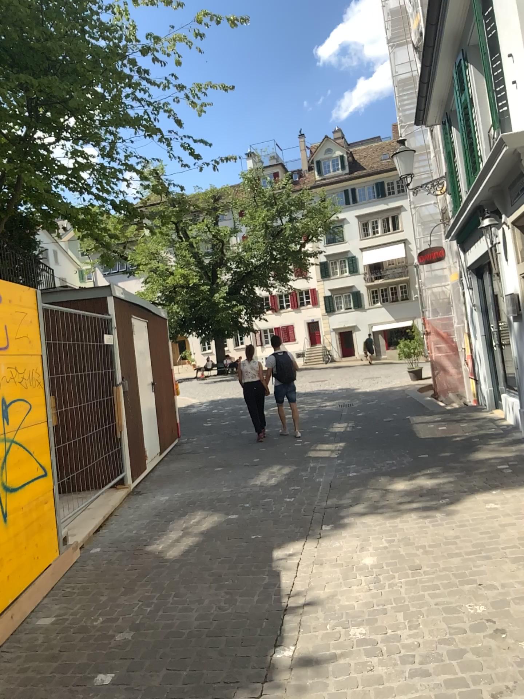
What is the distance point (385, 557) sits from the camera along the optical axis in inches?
150

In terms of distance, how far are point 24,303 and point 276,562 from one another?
2492mm

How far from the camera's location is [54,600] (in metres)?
3.86

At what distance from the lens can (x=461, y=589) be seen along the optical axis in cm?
317

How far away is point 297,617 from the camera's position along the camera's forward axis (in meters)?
3.20

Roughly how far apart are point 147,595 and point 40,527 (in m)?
0.90

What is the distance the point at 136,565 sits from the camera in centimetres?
434

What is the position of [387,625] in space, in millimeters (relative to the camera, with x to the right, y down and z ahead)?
(622, 1388, 2932)

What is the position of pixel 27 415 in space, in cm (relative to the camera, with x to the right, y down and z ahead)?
(-158, 45, 392)

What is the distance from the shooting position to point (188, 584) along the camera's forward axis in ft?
12.7

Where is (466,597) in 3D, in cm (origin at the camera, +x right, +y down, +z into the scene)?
(106, 131, 306)

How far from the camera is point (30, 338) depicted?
4.05 metres

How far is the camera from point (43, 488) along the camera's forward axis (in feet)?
13.5

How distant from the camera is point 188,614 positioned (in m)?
3.44
